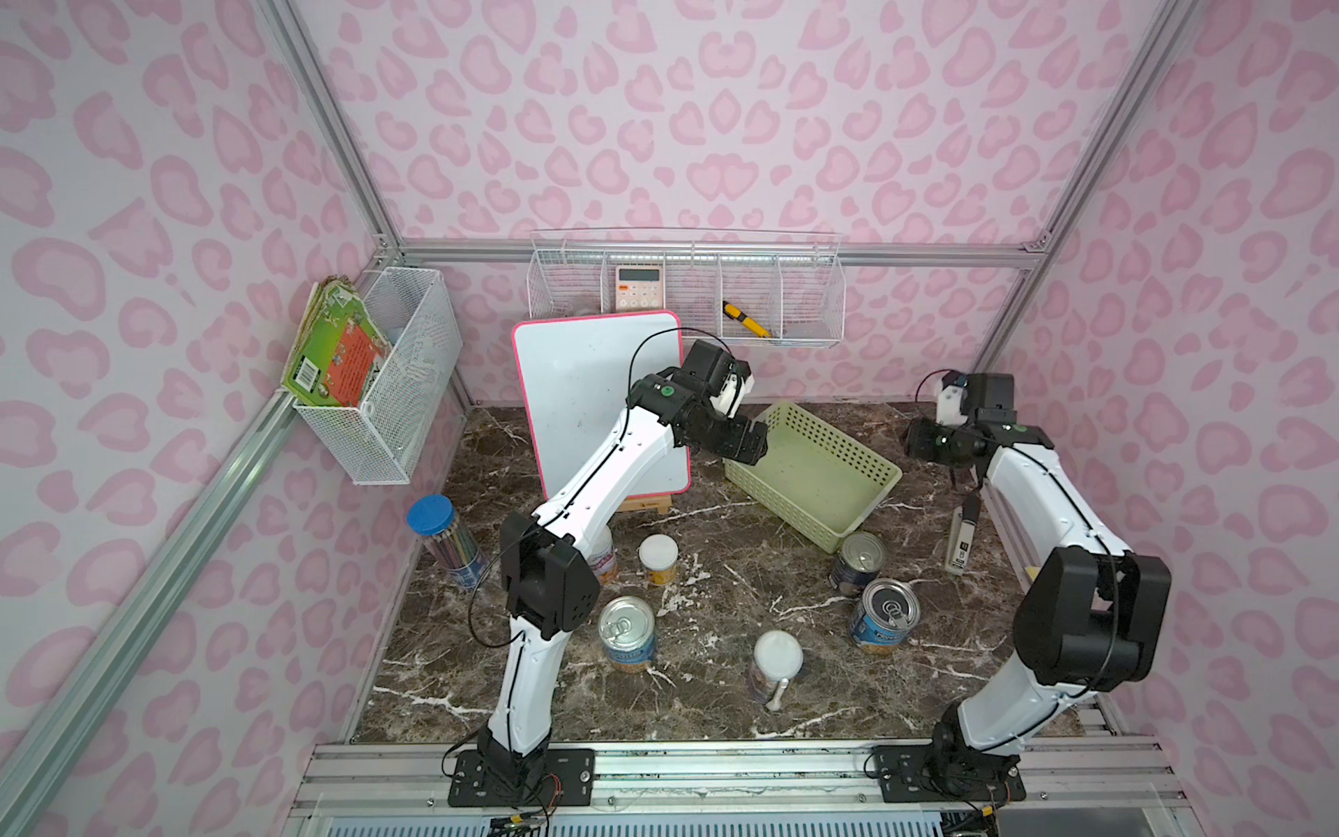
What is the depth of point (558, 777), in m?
0.744
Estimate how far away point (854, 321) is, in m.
1.113
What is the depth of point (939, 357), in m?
1.183
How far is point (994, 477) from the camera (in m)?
0.636
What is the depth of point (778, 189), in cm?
90.8
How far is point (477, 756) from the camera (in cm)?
66.4
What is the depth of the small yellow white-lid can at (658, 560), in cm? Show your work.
Physical size ≈ 9.0 cm
Endpoints: (658, 534), (658, 585)
Apparent size = 585 − 534 = 51 px
Focal length ≈ 520 px
Distance = focal length × physical size ÷ apparent size = 520 × 9.0 ÷ 51 = 91.8 cm
